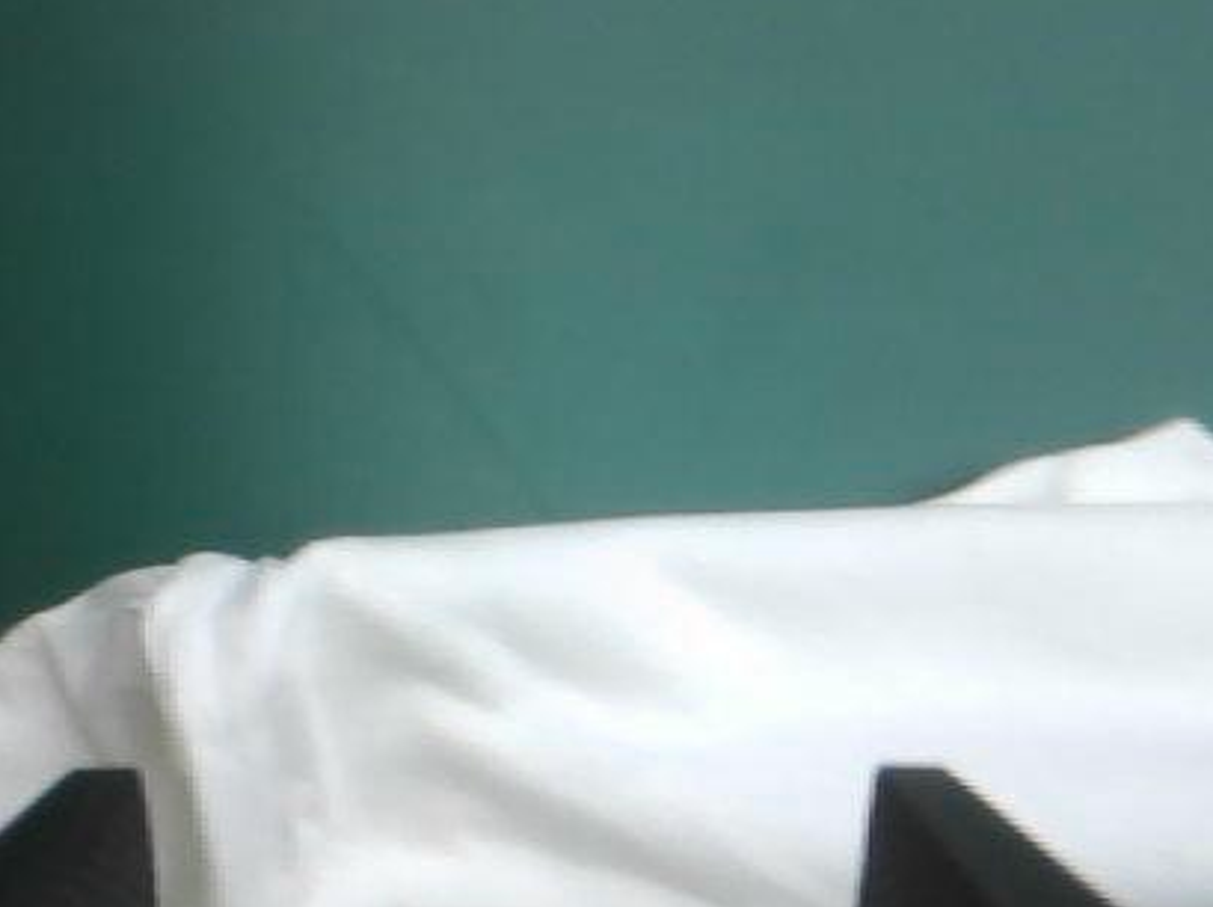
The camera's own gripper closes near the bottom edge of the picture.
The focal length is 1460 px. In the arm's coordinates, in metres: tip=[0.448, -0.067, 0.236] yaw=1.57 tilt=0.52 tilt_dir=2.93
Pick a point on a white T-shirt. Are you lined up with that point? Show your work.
White T-shirt: at (505, 795)
Where the gripper would land: (417, 773)
Error right in the picture ≈ 0.016 m
Error up in the picture ≈ -0.004 m
Picture right, in the arm's axes = (cos(yaw), sin(yaw)) = (cos(1.57), sin(1.57)) = (0.001, 1.000)
Picture up, in the arm's axes = (-sin(yaw), cos(yaw)) = (-1.000, 0.001)
Move = error right × picture right + error up × picture up = 0.016 × (0.001, 1.000) + (-0.004) × (-1.000, 0.001) = (0.004, 0.016) m
New position = tip + move = (0.448, -0.067) + (0.004, 0.016) = (0.452, -0.051) m
Distance to move = √(0.004² + 0.016²) = 0.016 m
Lined up (within 0.02 m)? 0.016 < 0.02, so yes
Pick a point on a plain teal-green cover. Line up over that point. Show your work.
Plain teal-green cover: at (57, 217)
Where the gripper would land: (417, 773)
Error right in the picture ≈ -0.067 m
Error up in the picture ≈ 0.108 m
Picture right, in the arm's axes = (cos(yaw), sin(yaw)) = (cos(1.57), sin(1.57)) = (0.001, 1.000)
Picture up, in the arm's axes = (-sin(yaw), cos(yaw)) = (-1.000, 0.001)
Move = error right × picture right + error up × picture up = -0.067 × (0.001, 1.000) + 0.108 × (-1.000, 0.001) = (-0.108, -0.067) m
New position = tip + move = (0.448, -0.067) + (-0.108, -0.067) = (0.340, -0.134) m
Distance to move = √((-0.108)² + (-0.067)²) = 0.127 m
Lined up before moving (within 0.02 m)? 0.127 ≥ 0.02, so no
